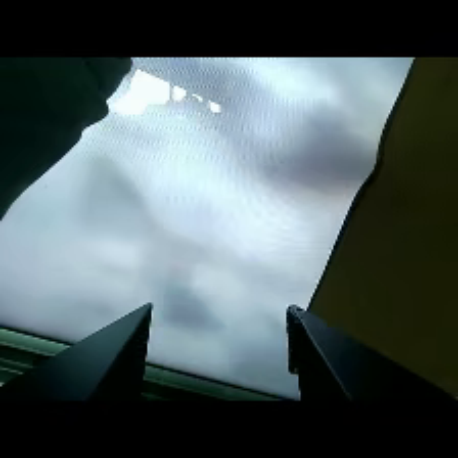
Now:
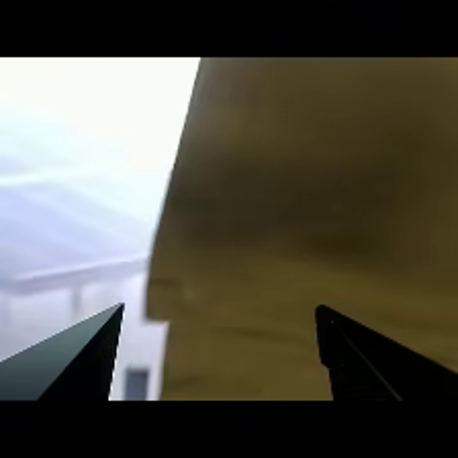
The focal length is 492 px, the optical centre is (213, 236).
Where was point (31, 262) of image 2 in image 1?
out of view
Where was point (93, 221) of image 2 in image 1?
out of view
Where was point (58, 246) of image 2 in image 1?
out of view
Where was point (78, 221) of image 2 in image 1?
out of view
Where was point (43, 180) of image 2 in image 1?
out of view
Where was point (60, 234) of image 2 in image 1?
out of view
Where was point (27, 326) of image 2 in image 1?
out of view
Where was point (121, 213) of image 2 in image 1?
out of view
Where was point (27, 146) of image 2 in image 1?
out of view
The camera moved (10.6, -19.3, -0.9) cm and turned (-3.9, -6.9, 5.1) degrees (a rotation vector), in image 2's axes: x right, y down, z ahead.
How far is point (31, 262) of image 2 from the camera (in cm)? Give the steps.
Same point in image 1: out of view, so can't triangulate
Estimated depth: about 23.8 cm
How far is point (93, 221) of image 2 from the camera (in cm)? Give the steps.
Same point in image 1: out of view, so can't triangulate
Estimated depth: about 22.6 cm
